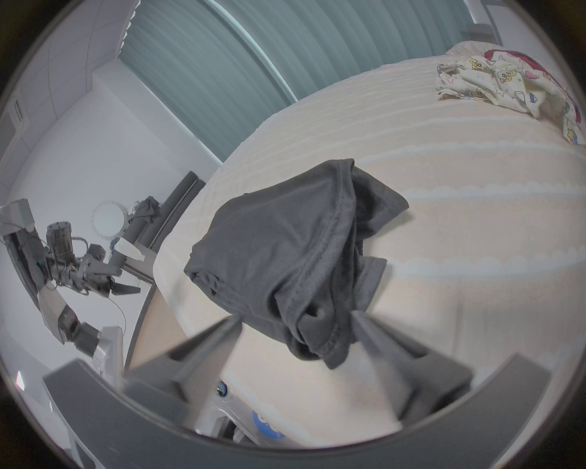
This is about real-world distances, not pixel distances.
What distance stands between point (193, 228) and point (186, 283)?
9.64 inches

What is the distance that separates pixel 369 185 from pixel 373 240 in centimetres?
4.9

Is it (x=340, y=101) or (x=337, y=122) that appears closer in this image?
(x=337, y=122)

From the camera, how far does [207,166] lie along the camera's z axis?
2093 millimetres

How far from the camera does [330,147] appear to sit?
272 millimetres

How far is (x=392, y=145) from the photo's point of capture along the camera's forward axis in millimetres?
183

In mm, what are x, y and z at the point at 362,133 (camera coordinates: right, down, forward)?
(128, -184, 242)

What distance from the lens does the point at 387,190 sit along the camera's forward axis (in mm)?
119

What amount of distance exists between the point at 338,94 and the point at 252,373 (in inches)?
34.09

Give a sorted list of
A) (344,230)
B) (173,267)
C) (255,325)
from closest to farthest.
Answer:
(344,230) < (255,325) < (173,267)

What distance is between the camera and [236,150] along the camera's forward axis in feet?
3.17

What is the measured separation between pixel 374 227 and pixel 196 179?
96.56 inches

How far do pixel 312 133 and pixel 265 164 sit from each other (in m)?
0.15

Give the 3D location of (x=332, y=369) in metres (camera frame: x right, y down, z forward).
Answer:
(0.029, 0.097, 0.091)

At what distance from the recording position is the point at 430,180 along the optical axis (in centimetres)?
12.6

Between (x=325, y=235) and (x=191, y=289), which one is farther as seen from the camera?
(x=191, y=289)

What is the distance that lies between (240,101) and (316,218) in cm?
199.0

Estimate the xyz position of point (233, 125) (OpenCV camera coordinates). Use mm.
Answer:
(-732, -1363, 1660)

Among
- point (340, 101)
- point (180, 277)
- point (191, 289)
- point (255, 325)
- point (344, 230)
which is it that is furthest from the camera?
point (340, 101)

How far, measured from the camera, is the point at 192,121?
165.5 centimetres

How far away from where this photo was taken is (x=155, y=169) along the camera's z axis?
1.59 meters

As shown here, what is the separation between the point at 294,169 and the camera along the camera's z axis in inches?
11.59

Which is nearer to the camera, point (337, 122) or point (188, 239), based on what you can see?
point (337, 122)
